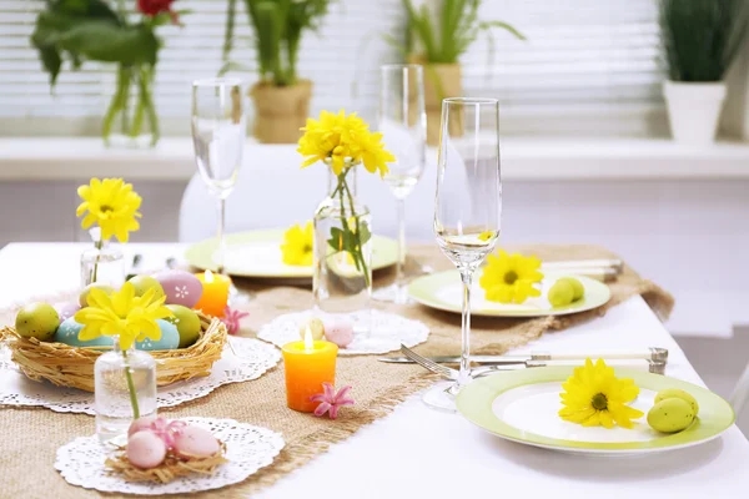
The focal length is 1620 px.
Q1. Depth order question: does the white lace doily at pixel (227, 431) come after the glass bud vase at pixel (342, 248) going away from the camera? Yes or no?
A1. No

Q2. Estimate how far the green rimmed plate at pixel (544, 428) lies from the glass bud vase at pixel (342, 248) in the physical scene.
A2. About 0.29m

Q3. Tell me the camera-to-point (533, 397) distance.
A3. About 1.22m

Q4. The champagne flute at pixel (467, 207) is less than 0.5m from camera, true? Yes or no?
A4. No

